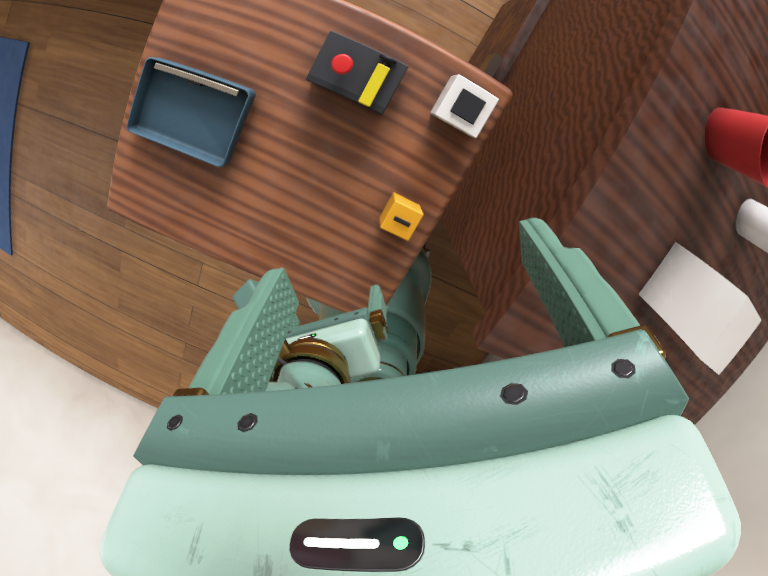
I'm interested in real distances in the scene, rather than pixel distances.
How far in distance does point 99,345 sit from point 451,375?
244.3 centimetres

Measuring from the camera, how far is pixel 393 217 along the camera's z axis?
54.6 cm

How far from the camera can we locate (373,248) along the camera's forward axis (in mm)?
626

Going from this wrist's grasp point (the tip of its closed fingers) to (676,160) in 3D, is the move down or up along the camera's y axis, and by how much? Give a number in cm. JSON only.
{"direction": "up", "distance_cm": 14.2}

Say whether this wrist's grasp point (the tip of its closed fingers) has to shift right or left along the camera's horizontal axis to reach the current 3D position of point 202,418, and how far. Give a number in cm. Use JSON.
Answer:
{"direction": "left", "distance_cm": 4.7}

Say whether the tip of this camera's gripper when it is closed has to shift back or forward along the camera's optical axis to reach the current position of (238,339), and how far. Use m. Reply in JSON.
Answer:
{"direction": "back", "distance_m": 0.036}

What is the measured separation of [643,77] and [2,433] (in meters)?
2.88

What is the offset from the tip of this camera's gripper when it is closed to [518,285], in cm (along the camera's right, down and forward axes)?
(15.2, 0.7, 26.0)

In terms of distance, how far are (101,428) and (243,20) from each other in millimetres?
2329

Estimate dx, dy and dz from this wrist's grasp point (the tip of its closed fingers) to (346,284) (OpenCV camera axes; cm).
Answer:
(-7.6, 0.4, 50.8)

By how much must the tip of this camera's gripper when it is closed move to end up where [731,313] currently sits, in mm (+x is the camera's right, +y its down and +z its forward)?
(372, 38, 116)

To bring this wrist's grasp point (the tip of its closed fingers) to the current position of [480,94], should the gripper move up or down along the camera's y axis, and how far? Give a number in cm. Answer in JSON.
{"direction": "up", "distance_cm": 26.4}

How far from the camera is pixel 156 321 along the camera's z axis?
1.65 m

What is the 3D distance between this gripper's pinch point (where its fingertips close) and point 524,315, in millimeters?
316

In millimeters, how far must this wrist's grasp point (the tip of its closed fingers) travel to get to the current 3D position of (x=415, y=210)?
407

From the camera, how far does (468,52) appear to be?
1.11 meters

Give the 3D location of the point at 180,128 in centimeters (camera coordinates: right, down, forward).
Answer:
(-33.5, -26.3, 49.5)

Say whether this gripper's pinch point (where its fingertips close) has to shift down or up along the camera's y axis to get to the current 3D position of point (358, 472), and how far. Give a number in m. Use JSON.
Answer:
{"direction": "down", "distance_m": 0.040}

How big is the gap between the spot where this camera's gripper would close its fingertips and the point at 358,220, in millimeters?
461

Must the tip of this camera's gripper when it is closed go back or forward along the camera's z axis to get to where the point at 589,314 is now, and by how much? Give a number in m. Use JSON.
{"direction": "back", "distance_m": 0.068}
